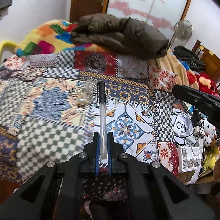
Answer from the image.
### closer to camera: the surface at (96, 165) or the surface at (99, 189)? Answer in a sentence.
The nearer one is the surface at (96, 165).

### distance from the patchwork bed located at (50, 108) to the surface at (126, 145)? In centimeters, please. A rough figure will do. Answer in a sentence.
The distance is about 24 cm.

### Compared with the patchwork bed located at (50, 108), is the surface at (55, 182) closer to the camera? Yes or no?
Yes.

